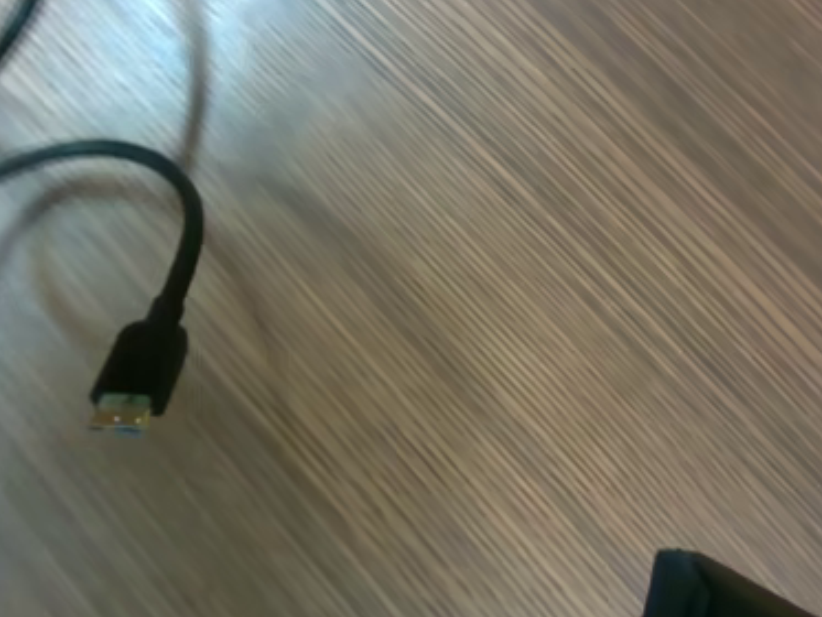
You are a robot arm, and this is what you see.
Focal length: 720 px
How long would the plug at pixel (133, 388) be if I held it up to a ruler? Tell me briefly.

About 1.5 inches, I think.

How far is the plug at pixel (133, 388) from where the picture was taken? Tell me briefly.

Estimated at 8.9 inches.

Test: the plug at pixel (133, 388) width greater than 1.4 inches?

Nope

